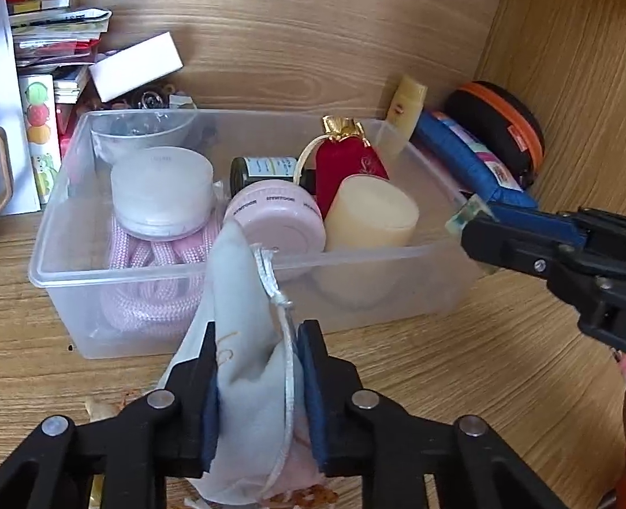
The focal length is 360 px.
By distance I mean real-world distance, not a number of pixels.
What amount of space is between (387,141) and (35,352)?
1.017 feet

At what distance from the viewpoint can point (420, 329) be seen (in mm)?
243

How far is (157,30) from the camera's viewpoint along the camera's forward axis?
0.26 metres

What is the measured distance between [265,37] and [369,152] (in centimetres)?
17.5

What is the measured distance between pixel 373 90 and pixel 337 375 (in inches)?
16.29

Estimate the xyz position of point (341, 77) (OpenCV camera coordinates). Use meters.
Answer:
(0.039, -0.210, 0.388)

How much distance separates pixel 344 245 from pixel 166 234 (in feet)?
0.34

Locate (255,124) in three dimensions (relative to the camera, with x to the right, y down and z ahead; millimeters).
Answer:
(-43, -101, 259)

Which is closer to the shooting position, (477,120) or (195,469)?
(195,469)

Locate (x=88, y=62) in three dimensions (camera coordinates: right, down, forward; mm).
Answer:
(-149, -132, 180)

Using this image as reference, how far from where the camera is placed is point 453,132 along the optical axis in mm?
392

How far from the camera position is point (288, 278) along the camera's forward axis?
0.15 meters

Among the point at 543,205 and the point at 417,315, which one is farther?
the point at 543,205

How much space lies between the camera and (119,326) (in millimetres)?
142

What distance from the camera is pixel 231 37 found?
302mm

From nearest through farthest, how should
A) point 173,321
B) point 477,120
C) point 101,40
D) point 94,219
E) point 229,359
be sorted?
point 229,359
point 173,321
point 94,219
point 101,40
point 477,120

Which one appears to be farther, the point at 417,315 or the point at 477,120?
the point at 477,120

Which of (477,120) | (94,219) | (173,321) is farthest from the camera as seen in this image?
(477,120)

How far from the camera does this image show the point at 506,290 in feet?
1.01

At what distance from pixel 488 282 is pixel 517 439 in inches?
6.05

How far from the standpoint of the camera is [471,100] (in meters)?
0.40

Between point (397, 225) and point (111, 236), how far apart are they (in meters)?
0.17

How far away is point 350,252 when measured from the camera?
6.34 inches
